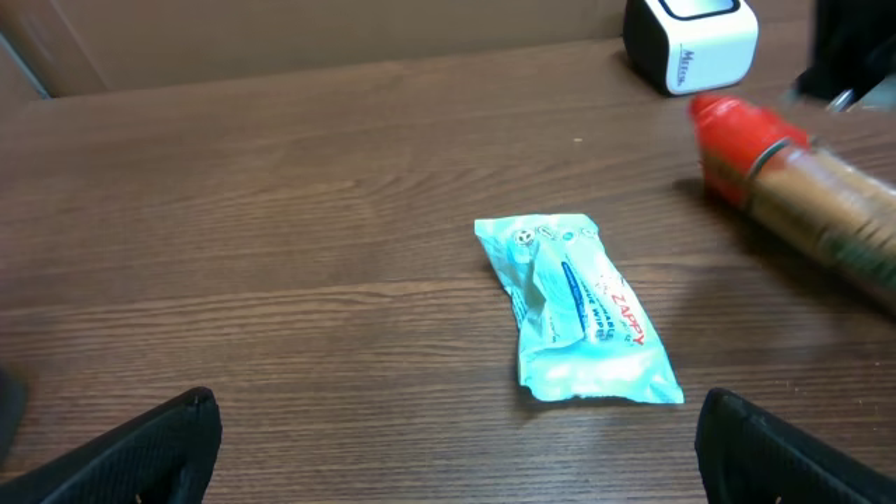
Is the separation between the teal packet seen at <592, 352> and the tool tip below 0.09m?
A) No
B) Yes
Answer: A) No
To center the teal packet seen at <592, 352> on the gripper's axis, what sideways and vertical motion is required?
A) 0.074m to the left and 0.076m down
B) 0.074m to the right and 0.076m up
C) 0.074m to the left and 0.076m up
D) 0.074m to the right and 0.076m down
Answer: D) 0.074m to the right and 0.076m down
